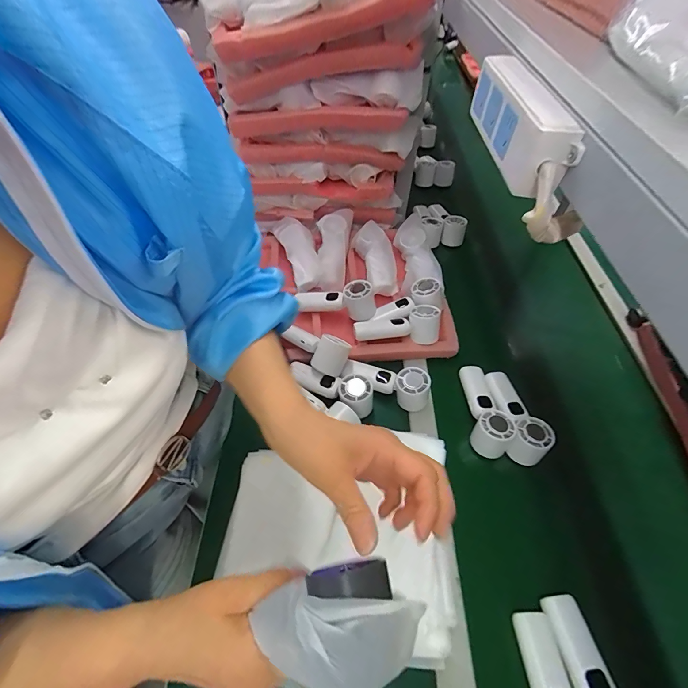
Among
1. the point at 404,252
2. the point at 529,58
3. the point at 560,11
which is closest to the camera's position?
the point at 529,58

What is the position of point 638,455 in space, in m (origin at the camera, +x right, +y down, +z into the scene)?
(0.486, 0.184, 0.580)

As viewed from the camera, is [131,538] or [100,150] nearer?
[100,150]

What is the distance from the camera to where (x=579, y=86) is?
9.77 inches

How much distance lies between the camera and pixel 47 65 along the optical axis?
0.447ft

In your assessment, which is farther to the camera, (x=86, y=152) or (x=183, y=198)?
(x=183, y=198)

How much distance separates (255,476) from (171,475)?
154 millimetres

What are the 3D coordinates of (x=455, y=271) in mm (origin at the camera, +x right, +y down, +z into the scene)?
(275, -180, 870)

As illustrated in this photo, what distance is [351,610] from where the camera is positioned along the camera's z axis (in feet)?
0.64

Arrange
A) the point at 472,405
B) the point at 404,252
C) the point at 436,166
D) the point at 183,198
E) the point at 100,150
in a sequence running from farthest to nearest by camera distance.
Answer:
the point at 436,166, the point at 404,252, the point at 472,405, the point at 183,198, the point at 100,150

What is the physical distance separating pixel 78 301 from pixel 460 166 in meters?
1.18

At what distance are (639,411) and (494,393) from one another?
0.26 m

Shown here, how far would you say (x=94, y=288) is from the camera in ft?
0.64

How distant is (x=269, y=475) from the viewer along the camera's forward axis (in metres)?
0.51

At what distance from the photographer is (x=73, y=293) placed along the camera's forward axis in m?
0.19

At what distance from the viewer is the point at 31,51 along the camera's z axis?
13.2 centimetres

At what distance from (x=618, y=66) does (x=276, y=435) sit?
1.275 feet

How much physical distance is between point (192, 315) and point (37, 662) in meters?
0.25

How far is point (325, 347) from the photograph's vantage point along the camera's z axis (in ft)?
1.96

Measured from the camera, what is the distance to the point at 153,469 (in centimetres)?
36.6

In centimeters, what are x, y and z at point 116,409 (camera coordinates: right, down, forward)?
(-15.9, 4.6, 24.5)

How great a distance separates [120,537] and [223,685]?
0.699 feet

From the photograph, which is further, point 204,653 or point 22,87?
point 204,653
